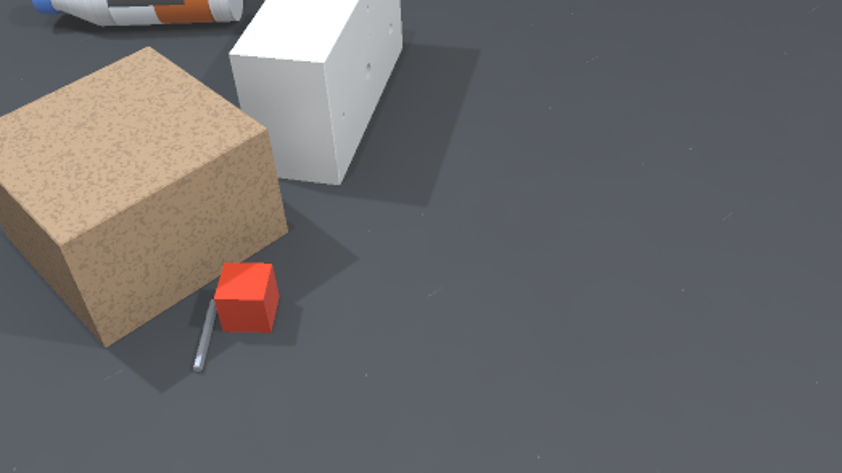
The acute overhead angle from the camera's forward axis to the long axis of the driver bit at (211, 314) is 4 degrees.
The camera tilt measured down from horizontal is 44 degrees.
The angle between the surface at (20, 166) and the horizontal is 0 degrees.
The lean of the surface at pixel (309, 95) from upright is 0 degrees.
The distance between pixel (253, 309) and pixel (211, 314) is 3.0 cm.
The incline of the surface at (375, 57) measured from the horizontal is 89 degrees.
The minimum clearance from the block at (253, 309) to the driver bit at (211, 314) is 0.5 cm.
